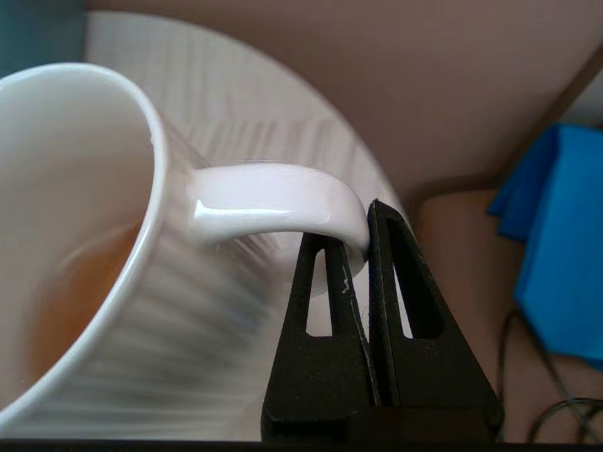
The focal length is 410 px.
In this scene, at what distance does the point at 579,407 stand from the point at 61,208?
1.715 feet

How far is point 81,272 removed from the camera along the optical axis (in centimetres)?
14.7

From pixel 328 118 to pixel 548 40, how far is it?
0.838 feet

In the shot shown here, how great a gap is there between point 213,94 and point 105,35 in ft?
0.400

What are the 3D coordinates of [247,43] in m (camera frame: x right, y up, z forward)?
(-0.053, 0.180, 0.404)

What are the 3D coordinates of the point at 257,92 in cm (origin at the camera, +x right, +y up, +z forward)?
(-3.3, 10.0, 30.6)

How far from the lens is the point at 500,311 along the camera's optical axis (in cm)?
48.4

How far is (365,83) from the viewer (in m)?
0.445

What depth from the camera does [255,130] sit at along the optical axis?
0.289m

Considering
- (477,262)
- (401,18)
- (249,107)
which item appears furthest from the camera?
(477,262)

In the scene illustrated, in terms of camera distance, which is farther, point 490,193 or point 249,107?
point 490,193

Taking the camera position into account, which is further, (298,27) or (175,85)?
(298,27)

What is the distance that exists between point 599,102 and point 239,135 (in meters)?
0.378

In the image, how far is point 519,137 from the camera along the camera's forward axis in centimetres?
51.3

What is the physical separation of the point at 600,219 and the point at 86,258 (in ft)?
1.401

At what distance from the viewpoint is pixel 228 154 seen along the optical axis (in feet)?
0.930

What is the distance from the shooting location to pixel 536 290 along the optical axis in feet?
1.257

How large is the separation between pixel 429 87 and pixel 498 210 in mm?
203

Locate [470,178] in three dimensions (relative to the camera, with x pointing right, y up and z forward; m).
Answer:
(0.260, 0.073, 0.608)

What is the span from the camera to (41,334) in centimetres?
13.5

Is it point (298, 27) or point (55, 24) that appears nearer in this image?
point (55, 24)

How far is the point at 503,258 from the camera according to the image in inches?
20.12

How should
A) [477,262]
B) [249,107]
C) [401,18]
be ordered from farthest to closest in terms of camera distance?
[477,262] > [401,18] > [249,107]
